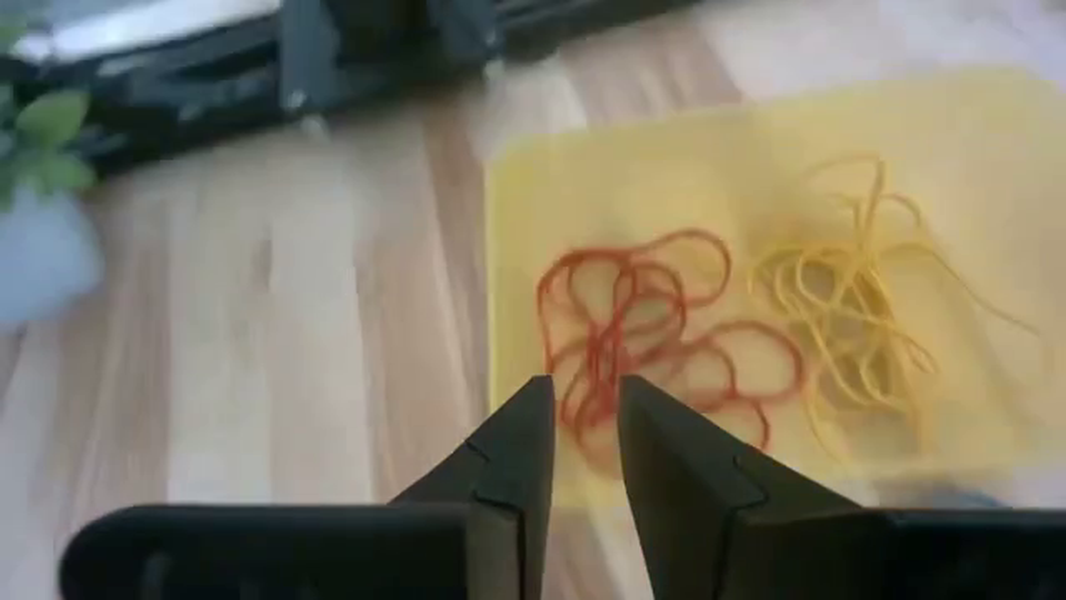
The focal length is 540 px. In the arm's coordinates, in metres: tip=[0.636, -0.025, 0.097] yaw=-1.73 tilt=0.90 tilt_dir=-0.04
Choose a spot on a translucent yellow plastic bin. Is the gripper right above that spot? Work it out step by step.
Translucent yellow plastic bin: pixel (963, 127)
Where the gripper would land: (604, 495)
Error right in the picture ≈ 0.174 m
Error up in the picture ≈ 0.155 m
Picture right, in the arm's axes = (cos(yaw), sin(yaw)) = (cos(-1.73), sin(-1.73)) = (-0.159, -0.987)
Picture up, in the arm's axes = (-sin(yaw), cos(yaw)) = (0.987, -0.159)
Move = error right × picture right + error up × picture up = 0.174 × (-0.159, -0.987) + 0.155 × (0.987, -0.159) = (0.125, -0.196) m
Goal = tip + move = (0.636, -0.025) + (0.125, -0.196) = (0.761, -0.221) m
Distance to move = √(0.125² + (-0.196)²) = 0.232 m
Lined up (within 0.02 m)? 0.232 ≥ 0.02, so no
